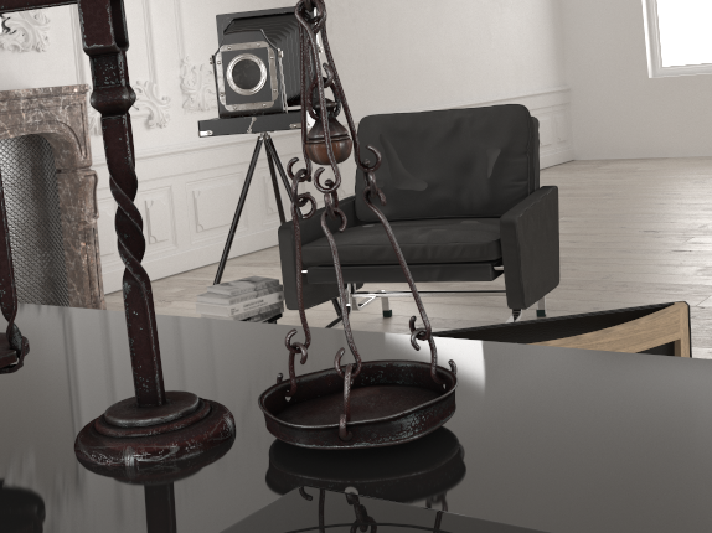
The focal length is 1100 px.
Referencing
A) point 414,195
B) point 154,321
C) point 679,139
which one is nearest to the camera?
point 154,321

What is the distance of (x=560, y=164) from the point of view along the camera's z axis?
38.3 feet

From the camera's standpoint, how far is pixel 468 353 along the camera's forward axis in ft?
3.63

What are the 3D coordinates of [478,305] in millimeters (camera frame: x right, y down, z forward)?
(583, 180, 5392)

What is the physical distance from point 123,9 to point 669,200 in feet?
25.8

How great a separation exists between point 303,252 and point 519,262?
85cm

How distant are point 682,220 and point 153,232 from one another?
3452 mm

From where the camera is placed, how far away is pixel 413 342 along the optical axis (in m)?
0.91

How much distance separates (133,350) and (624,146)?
1121 cm

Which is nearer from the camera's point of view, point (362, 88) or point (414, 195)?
point (414, 195)

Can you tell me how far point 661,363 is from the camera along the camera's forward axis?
1.02 m

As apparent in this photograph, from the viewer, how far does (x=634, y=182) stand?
9548mm

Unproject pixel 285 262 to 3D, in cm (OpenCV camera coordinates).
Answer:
(-28, -2, 442)

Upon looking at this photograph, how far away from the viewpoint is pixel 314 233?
15.1ft

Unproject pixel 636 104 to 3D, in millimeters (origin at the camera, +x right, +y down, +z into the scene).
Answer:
(2919, -1681, 11460)

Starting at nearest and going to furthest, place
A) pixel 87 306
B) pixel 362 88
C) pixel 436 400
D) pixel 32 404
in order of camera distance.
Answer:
pixel 436 400 < pixel 32 404 < pixel 87 306 < pixel 362 88

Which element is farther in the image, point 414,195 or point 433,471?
point 414,195

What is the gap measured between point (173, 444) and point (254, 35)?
4.20 metres

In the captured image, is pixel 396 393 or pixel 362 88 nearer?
pixel 396 393

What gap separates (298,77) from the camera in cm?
519

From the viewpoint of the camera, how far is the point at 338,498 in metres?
0.75

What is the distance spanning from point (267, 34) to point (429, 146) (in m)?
0.94

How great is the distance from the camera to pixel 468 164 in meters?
4.87
